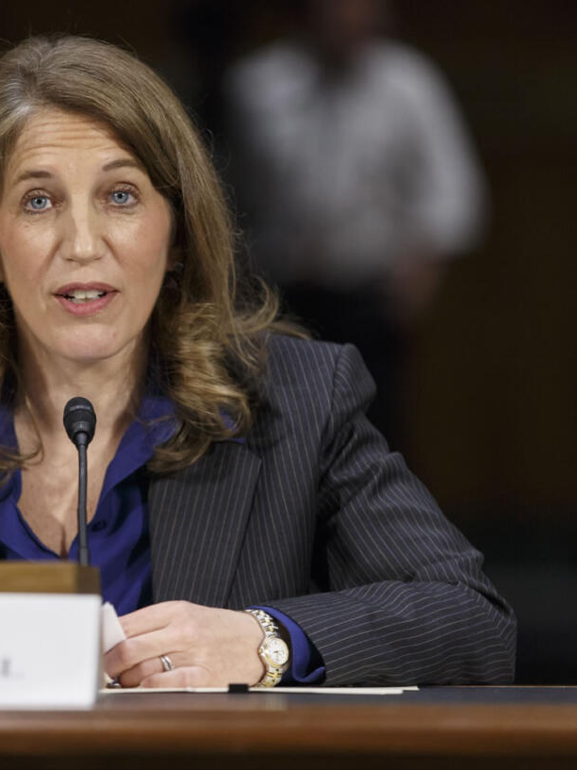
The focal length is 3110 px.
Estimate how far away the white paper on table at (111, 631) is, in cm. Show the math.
Opposite edges: (105, 602), (105, 653)
Physical size parallel to the image plane ~ 5.3 cm
Size in pixels = 653 - 602 = 51 px
Distance = focal length * physical size / size in pixels = 3110 * 5.3 / 51 = 323.2 cm
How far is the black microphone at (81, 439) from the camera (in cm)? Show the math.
Opposite edges: (79, 396), (79, 564)
Physical size parallel to the image plane ~ 20.9 cm
Size in pixels = 564 - 396 = 168 px
Distance = focal length * physical size / size in pixels = 3110 * 20.9 / 168 = 386.9 cm
